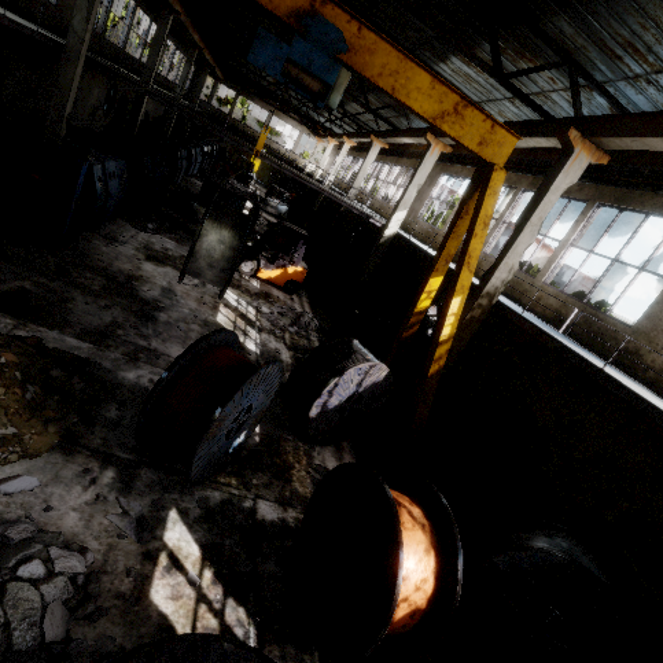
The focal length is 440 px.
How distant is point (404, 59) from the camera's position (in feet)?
27.9

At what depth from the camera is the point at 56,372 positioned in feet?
22.9

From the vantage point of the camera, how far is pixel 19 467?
17.2 ft

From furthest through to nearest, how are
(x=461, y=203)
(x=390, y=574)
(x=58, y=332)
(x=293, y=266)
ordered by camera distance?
(x=293, y=266), (x=461, y=203), (x=58, y=332), (x=390, y=574)

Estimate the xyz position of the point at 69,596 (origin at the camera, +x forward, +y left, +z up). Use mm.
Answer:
(4114, 2508, -2545)

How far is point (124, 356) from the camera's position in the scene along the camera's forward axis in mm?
8355

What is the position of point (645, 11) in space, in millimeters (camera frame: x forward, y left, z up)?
(8059, -5588, 5639)

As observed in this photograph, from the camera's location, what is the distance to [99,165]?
13279 millimetres

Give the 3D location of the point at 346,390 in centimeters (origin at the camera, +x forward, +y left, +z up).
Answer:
(827, -30, -114)

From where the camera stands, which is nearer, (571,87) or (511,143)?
(511,143)

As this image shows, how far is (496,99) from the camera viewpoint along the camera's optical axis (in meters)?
15.9

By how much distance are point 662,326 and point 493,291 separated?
361 centimetres

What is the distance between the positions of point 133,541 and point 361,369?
4.58m

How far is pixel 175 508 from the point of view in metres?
5.72

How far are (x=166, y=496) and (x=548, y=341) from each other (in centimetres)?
762

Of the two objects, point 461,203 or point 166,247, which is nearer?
point 461,203

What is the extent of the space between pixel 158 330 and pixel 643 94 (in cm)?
1231

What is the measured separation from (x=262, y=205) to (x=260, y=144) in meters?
28.3

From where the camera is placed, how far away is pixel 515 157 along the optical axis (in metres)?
17.6

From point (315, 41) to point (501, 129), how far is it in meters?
4.03

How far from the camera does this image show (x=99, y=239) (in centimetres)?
1307

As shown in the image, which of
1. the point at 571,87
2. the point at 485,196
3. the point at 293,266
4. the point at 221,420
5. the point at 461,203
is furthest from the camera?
the point at 293,266
